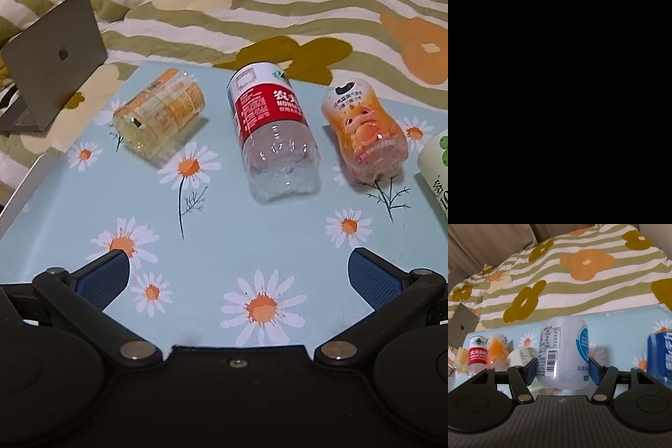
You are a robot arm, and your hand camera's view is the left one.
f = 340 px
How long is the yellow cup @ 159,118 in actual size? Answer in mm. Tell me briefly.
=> The longest measurement of the yellow cup @ 159,118 is around 94 millimetres.
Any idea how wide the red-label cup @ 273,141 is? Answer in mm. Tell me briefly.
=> Width-wise, the red-label cup @ 273,141 comes in at 60 millimetres.
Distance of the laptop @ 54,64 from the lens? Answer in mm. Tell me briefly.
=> The range from the camera to the laptop @ 54,64 is 629 millimetres.
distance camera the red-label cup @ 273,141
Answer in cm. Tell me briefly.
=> The red-label cup @ 273,141 lies at roughly 27.6 centimetres from the camera.
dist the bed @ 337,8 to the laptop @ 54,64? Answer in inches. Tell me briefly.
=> Measured point to point, the bed @ 337,8 and the laptop @ 54,64 are 27.1 inches apart.
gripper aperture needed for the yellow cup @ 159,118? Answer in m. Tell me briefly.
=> The breadth of the yellow cup @ 159,118 is about 0.055 metres.
